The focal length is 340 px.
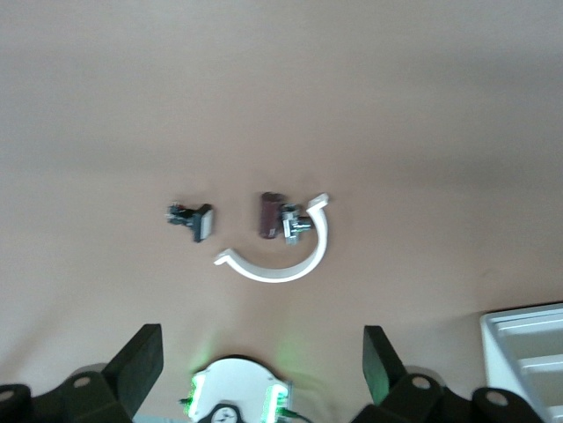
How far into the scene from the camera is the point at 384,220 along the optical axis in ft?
1.568

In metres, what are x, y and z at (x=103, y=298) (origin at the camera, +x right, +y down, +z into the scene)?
(-0.332, 0.152, 0.622)

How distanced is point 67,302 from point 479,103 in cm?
74.5

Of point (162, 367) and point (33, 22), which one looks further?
point (33, 22)

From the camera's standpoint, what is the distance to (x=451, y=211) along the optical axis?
0.460m

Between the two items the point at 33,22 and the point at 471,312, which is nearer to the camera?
the point at 33,22

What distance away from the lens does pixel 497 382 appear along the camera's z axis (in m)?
0.534

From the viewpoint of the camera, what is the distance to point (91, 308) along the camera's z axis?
64.1 centimetres

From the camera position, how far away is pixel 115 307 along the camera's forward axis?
0.631 meters

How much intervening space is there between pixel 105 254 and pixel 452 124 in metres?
0.556

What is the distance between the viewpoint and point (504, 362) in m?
0.456

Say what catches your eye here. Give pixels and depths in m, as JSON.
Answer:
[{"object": "pale cap", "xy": [195, 219], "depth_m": 0.477}]

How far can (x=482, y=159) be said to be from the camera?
1.381 feet

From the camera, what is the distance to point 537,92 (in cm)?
37.8

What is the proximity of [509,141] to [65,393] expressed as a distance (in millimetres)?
477

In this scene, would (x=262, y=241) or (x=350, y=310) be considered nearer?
(x=262, y=241)

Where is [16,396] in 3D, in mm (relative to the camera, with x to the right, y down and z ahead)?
(-75, 51, 96)

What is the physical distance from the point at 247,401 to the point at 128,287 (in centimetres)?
29.3
